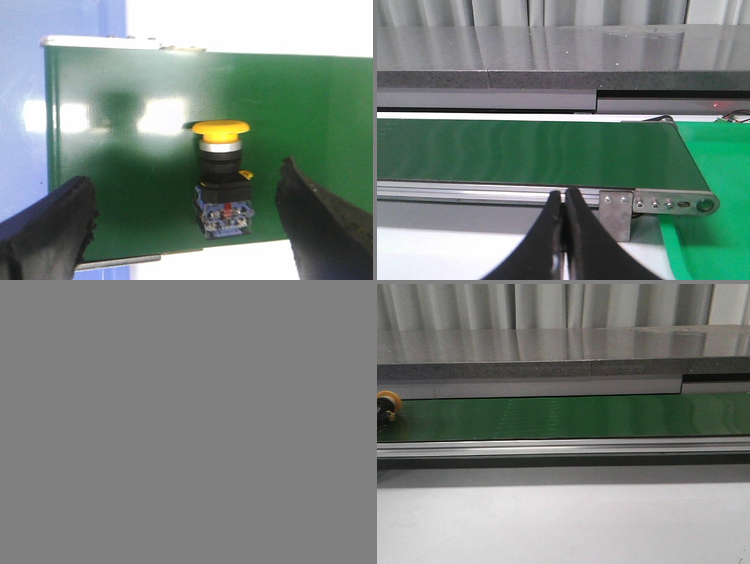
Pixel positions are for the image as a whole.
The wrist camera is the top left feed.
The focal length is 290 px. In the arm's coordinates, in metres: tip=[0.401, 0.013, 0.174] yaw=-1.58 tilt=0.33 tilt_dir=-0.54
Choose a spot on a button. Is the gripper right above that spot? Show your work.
Button: pixel (223, 178)
Going straight down, the gripper lands at: (162, 166)
Error right in the image: about 0.038 m
Error up in the image: about -0.004 m
Image right, in the arm's axes = (cos(yaw), sin(yaw)) = (cos(-1.58), sin(-1.58)) = (-0.009, -1.000)
Image up, in the arm's axes = (-sin(yaw), cos(yaw)) = (1.000, -0.009)
Move = error right * image right + error up * image up = 0.038 * (-0.009, -1.000) + (-0.004) * (1.000, -0.009) = (-0.004, -0.038) m
New position = tip + move = (0.401, 0.013) + (-0.004, -0.038) = (0.397, -0.025) m
Distance to move = sqrt((-0.004)^2 + (-0.038)^2) = 0.038 m
Lined up (within 0.02 m)? 0.038 >= 0.02, so no
